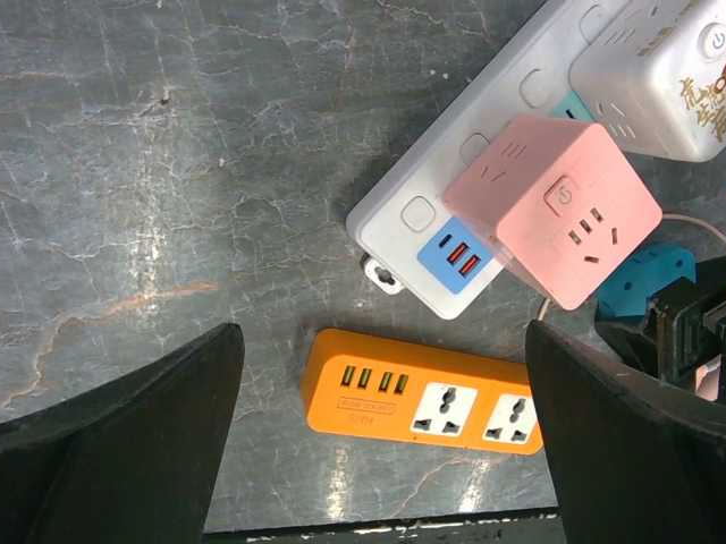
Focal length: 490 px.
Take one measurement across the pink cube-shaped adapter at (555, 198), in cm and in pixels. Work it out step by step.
Actual size ~ 7.8 cm
Edges: (496, 139), (619, 262)
Size in the image = sqrt((619 - 496)**2 + (262 - 139)**2) = 174 px
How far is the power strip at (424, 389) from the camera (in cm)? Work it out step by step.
Actual size ~ 5.6 cm
Edges: (418, 442), (429, 347)
Size in the image = sqrt((429 - 418)**2 + (442 - 347)**2) = 96 px
Distance from the camera = focal length * actual size / size in the image = 490 * 5.6 / 96 = 28.6 cm
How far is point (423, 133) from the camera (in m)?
0.25
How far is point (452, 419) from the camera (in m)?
0.29
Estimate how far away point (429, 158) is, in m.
0.23
